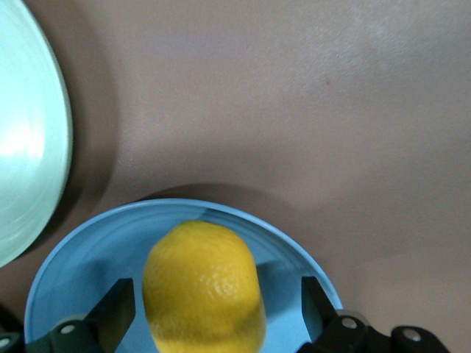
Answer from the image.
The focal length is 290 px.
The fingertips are 1.7 centimetres off the table.
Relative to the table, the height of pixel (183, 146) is 0.0 centimetres.
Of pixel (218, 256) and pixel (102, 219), pixel (102, 219) is lower.
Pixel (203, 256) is 4.5 centimetres above the table.
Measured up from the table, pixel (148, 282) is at 4.6 centimetres.
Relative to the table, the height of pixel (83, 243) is 1.5 centimetres.
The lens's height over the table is 16.4 centimetres.
